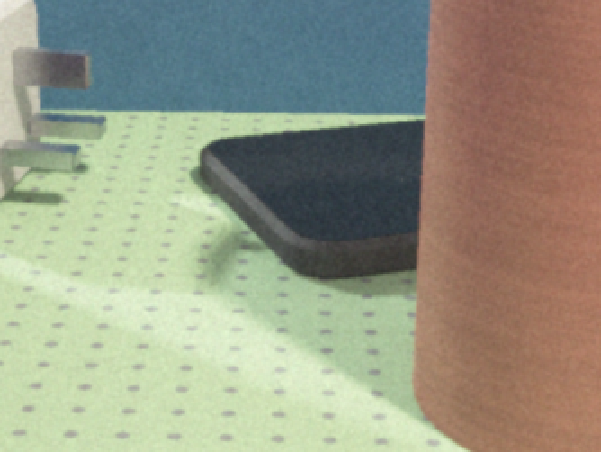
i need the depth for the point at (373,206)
13.0 inches.
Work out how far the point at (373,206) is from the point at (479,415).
3.6 inches.
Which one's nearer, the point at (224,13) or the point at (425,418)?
The point at (425,418).
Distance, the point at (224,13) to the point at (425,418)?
7.1 inches.
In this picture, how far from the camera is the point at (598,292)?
9.0 inches.
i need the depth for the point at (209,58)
16.4 inches.
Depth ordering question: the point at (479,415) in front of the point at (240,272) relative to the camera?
Yep.
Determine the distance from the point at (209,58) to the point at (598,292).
8.1 inches.
